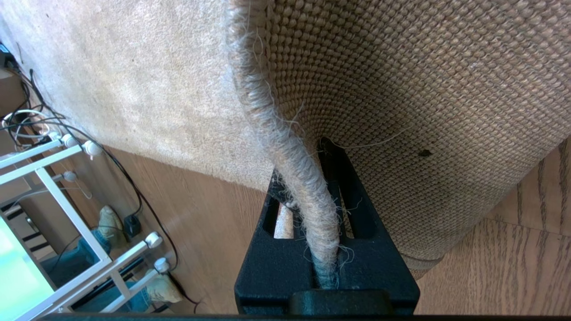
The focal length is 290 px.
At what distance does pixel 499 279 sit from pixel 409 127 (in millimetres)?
225

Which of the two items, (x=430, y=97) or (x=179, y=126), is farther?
(x=179, y=126)

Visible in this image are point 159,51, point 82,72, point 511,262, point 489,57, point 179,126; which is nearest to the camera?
point 489,57

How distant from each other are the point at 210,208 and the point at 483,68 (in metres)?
0.558

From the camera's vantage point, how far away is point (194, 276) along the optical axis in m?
0.985

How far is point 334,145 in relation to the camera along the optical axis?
0.154 m

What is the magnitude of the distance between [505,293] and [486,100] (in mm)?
241

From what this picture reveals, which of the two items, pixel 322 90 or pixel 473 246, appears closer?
pixel 322 90

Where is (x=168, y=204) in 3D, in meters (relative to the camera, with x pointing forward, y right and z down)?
(0.768, -0.312, 0.098)

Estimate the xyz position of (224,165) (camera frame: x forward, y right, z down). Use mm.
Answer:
(469, -99, -3)

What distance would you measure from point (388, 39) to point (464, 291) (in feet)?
0.985

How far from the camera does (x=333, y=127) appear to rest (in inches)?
6.17

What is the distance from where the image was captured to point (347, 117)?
0.508 ft

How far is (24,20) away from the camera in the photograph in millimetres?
687

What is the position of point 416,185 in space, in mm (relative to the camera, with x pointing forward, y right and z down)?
(170, 76, 11)

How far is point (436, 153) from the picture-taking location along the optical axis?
0.157 meters

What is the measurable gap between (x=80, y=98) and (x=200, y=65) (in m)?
0.566

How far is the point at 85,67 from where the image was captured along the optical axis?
614mm

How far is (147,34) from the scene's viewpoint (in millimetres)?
407

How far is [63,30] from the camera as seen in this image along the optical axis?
58.1cm

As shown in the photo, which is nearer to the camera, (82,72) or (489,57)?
(489,57)

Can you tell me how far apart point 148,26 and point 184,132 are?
0.553 ft

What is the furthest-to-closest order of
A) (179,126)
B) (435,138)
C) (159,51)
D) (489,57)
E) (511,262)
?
(179,126) → (159,51) → (511,262) → (435,138) → (489,57)
